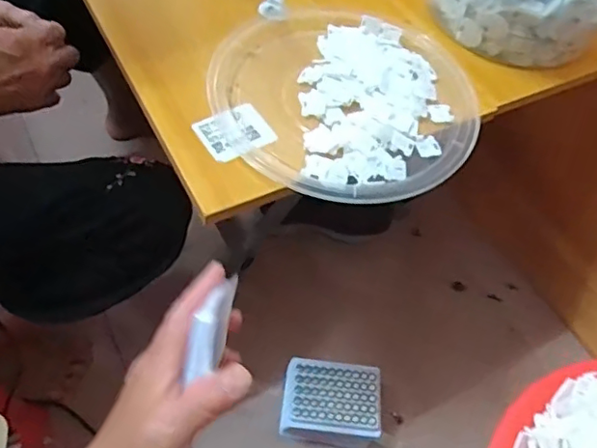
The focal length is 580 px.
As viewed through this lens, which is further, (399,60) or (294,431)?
(294,431)

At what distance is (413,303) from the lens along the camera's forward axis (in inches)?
42.13

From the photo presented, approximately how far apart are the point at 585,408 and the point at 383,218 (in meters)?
0.69

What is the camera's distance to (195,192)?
0.45 metres

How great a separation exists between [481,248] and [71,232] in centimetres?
73.2

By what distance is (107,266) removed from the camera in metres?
0.61

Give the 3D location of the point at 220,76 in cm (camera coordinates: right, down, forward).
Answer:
(-7.1, -13.3, 52.4)

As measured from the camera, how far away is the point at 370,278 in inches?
41.85

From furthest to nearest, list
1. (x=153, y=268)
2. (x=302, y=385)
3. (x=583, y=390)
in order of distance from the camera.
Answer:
1. (x=302, y=385)
2. (x=153, y=268)
3. (x=583, y=390)

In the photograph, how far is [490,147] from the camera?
39.21 inches

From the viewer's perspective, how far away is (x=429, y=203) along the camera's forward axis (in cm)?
104.5

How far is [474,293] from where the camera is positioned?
3.421ft

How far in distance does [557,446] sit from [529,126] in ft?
2.34

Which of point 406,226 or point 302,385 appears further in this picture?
point 406,226

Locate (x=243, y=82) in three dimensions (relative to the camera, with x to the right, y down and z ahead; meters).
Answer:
(-0.051, -0.130, 0.534)

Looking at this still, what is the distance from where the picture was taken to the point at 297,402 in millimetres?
804

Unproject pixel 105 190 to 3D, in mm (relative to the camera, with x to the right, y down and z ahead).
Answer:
(-193, -33, 576)

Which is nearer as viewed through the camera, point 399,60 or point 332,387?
point 399,60

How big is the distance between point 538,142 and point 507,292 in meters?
0.26

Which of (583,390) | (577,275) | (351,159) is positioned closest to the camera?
(583,390)

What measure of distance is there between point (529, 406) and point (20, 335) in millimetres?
584

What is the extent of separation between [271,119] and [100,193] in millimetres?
196

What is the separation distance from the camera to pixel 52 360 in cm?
76.0
